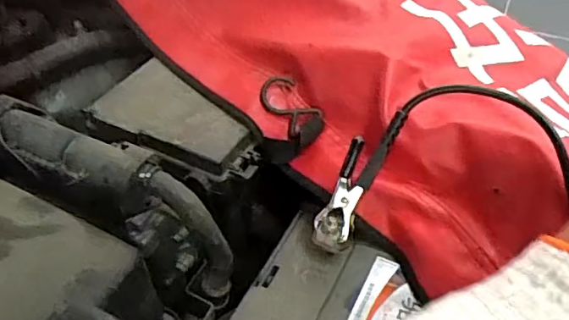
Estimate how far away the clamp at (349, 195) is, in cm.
38.7
